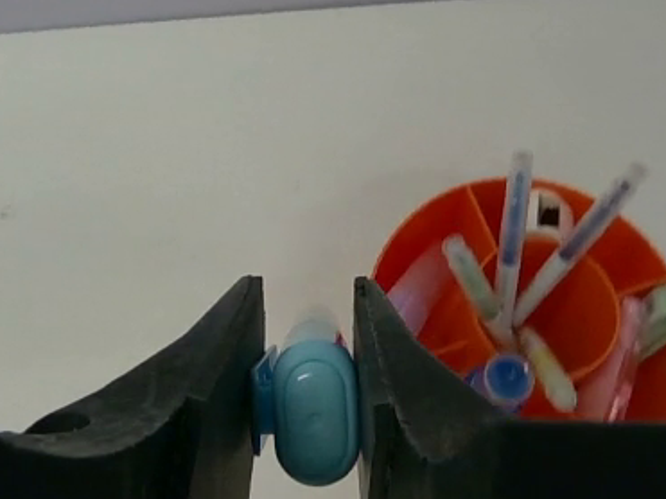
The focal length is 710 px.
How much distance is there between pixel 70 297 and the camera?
415mm

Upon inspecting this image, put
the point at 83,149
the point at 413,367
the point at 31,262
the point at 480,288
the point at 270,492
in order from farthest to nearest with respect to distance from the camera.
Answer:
1. the point at 83,149
2. the point at 31,262
3. the point at 270,492
4. the point at 480,288
5. the point at 413,367

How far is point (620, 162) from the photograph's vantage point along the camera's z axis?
461 mm

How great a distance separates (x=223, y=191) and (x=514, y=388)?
234mm

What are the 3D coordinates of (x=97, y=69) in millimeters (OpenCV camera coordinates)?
(-163, -125, 480)

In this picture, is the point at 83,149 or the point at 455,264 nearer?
the point at 455,264

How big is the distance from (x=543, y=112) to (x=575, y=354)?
218mm

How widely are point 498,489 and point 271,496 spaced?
0.361 meters

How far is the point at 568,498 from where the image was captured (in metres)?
0.032

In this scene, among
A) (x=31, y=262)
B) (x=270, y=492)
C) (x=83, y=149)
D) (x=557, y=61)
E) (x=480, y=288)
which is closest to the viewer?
(x=480, y=288)

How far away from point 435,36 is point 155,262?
0.829ft

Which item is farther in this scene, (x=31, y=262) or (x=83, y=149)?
(x=83, y=149)

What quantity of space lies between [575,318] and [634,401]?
0.159ft

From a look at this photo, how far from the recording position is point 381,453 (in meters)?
0.070

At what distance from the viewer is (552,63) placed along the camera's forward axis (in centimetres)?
49.2

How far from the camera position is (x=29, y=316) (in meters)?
0.410

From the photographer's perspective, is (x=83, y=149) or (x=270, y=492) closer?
(x=270, y=492)

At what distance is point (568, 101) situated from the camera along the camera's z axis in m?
0.479

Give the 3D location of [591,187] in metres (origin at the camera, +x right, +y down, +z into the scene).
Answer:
(0.167, -0.040, 0.453)

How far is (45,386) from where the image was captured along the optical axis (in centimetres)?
39.4

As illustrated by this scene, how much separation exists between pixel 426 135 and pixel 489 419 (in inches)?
15.73

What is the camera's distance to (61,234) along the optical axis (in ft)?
1.413

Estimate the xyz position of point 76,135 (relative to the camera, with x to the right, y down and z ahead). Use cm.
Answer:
(-16.9, -7.5, 45.9)
